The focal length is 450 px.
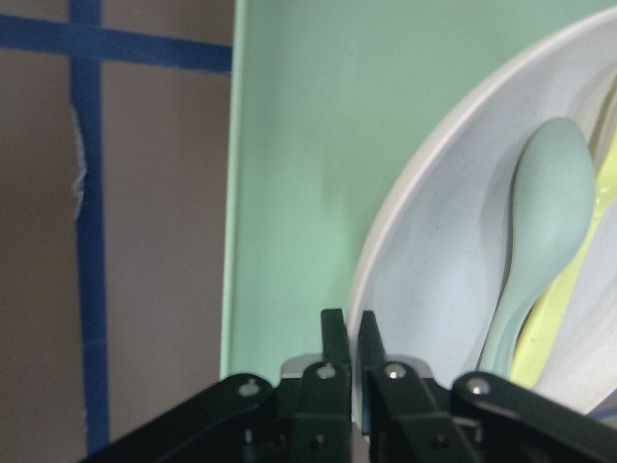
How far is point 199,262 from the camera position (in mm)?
193

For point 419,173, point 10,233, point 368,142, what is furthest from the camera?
point 368,142

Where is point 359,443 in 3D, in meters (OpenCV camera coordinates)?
(0.012, 0.061, 0.128)

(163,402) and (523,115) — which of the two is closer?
(523,115)

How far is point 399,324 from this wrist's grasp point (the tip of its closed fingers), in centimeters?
2.8

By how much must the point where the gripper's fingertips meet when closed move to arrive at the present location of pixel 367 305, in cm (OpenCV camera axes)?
(0.7, -1.1, 0.5)

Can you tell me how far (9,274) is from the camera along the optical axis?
168 millimetres

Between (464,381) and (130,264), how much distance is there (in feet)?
0.444

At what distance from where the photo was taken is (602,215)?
18.9 cm

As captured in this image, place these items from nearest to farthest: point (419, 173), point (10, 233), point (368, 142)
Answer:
point (419, 173), point (10, 233), point (368, 142)

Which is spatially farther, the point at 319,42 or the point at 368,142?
the point at 368,142

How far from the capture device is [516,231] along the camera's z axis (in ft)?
0.583

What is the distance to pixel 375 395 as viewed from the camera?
0.111 meters

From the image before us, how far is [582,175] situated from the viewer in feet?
0.554

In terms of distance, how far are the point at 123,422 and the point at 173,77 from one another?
15.7 centimetres

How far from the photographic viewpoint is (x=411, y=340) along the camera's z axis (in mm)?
184

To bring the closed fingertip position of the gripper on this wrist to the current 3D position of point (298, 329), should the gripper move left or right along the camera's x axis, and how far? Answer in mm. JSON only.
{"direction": "left", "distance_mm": 20}

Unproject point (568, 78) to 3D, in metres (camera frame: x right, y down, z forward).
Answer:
(0.088, -0.053, 0.157)

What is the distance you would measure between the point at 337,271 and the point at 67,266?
0.383ft

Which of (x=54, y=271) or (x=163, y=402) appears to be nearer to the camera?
(x=54, y=271)

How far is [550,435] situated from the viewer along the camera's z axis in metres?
0.088

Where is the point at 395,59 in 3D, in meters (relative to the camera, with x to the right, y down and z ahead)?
(0.033, -0.072, 0.190)

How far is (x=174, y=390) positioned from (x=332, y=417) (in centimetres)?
14.8

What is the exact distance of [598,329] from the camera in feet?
0.755

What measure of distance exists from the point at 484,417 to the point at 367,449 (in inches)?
1.66

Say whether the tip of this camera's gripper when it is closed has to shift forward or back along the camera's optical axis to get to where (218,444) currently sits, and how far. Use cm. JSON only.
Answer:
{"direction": "back", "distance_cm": 6.2}

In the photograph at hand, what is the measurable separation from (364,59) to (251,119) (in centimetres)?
5.3
